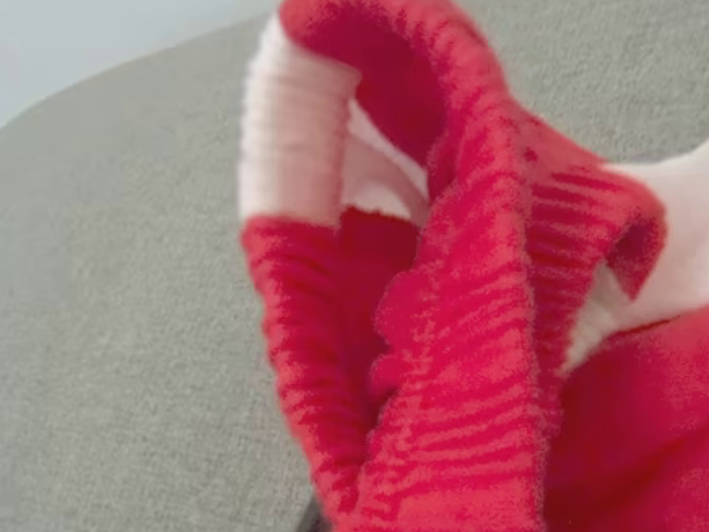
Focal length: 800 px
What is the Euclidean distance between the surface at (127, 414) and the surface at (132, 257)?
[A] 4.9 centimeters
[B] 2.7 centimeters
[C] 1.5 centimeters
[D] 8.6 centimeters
D
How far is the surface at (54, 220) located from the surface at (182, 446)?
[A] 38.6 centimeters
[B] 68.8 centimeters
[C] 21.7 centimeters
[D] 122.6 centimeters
C
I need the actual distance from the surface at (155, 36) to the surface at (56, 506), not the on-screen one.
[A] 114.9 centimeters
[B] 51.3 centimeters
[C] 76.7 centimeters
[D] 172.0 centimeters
B
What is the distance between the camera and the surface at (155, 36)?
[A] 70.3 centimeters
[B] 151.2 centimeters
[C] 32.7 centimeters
A
